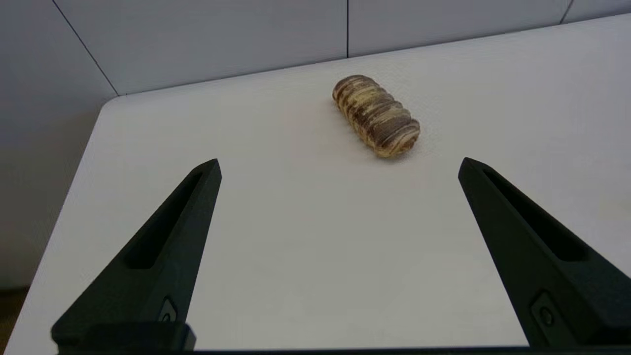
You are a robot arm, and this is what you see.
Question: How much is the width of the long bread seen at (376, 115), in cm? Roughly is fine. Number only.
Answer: 7

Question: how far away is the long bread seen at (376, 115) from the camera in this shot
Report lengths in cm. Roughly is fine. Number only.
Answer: 41

